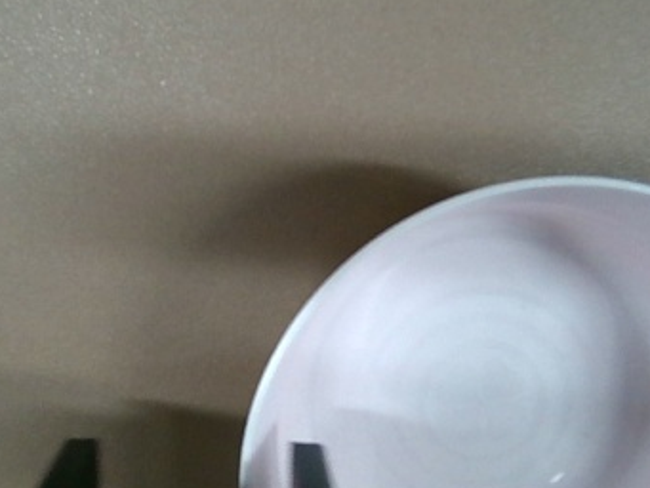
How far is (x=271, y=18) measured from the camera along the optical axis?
17.2cm

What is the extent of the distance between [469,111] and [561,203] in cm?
3.1

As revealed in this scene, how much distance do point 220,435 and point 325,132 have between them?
8.1 cm

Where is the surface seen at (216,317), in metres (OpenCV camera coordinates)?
(-0.027, 0.018, 0.183)

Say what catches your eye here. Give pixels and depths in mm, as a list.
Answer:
- pink bowl [559, 397]: 190 mm

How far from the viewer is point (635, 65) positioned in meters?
0.184

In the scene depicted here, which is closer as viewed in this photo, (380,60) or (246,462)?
(246,462)

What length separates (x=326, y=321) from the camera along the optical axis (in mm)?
178

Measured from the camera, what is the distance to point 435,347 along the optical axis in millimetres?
184

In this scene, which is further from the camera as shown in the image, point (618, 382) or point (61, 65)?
point (618, 382)

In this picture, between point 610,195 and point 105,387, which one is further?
point 105,387

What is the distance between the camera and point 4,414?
0.181m

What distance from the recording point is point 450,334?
18.4cm

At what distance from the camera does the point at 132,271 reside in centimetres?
17.9

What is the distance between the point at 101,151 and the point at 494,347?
4.18 inches

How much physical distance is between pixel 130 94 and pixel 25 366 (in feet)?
0.241

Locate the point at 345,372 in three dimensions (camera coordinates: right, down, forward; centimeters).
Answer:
(0.5, 3.1, 18.3)

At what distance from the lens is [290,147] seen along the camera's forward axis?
178 millimetres
